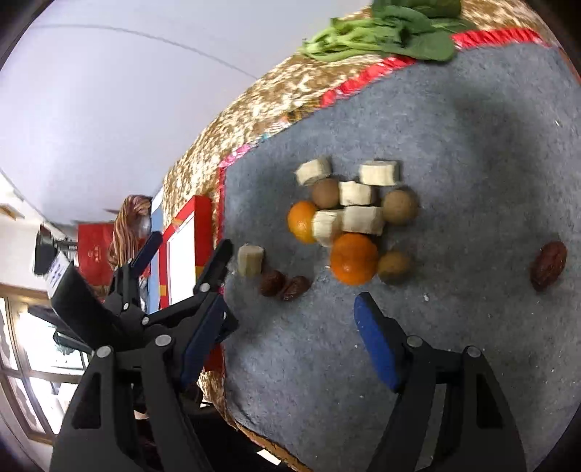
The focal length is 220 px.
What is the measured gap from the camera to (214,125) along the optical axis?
1.137ft

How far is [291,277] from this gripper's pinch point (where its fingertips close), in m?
0.072

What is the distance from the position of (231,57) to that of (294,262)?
11.35 inches

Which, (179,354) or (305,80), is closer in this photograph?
(179,354)

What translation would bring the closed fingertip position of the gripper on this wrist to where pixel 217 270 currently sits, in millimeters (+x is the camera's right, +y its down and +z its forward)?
(-55, -14, 33)

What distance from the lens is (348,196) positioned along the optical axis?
14.5 cm

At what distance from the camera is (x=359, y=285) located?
6.01 inches

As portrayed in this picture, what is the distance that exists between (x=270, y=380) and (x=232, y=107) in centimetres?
38.7

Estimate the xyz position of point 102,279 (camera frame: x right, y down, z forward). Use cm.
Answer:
(-80.3, 17.2, 70.7)

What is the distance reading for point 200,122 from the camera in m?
0.366

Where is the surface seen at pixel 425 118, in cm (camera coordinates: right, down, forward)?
(9.2, -8.1, 11.2)

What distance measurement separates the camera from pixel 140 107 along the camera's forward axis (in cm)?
28.8

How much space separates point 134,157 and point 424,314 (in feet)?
2.099

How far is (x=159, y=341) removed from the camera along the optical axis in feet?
0.228

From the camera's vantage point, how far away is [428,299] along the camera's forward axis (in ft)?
0.381

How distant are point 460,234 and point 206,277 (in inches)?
6.83

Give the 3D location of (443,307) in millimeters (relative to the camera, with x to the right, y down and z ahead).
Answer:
(95, 41, 108)

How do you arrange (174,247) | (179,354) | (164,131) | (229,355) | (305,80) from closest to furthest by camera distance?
(179,354), (305,80), (229,355), (164,131), (174,247)

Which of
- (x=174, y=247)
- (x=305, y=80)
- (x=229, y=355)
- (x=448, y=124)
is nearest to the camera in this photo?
(x=448, y=124)

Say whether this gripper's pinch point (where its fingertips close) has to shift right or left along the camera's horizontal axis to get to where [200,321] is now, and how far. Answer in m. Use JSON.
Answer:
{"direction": "left", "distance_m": 0.038}

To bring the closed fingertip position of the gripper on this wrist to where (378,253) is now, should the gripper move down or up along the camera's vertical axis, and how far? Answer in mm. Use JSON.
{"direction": "up", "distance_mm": 27}

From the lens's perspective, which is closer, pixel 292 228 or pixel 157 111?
pixel 292 228

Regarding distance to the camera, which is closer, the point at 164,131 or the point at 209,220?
the point at 209,220

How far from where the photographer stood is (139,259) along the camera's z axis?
20.0cm

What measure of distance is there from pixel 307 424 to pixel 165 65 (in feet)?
1.550

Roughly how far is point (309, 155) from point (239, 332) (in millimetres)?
202

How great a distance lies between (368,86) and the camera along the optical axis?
13.8 cm
